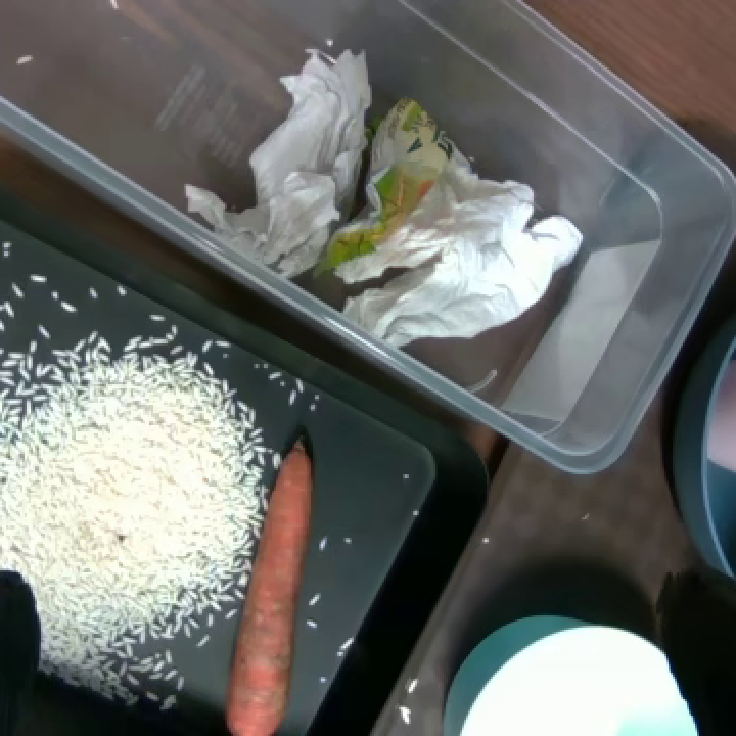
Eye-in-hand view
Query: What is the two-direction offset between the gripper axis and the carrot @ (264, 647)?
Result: Left: 33 millimetres; down: 160 millimetres
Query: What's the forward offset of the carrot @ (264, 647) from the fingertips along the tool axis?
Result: Around 132 millimetres
